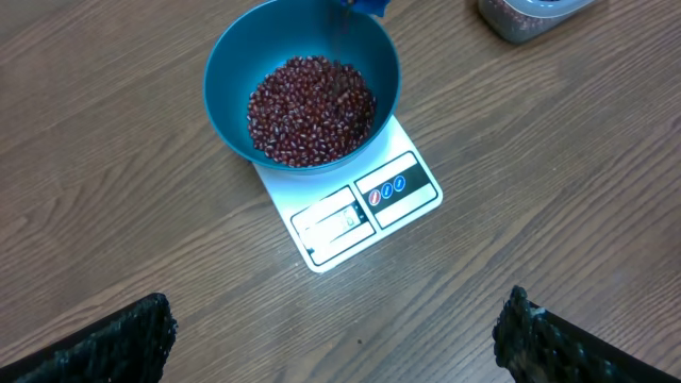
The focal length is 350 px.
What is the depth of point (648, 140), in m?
0.363
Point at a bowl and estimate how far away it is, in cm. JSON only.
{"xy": [289, 28], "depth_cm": 33.4}
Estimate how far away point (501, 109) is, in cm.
38.1
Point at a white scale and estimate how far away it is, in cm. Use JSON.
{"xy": [344, 206], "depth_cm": 34.3}
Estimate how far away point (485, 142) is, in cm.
37.2
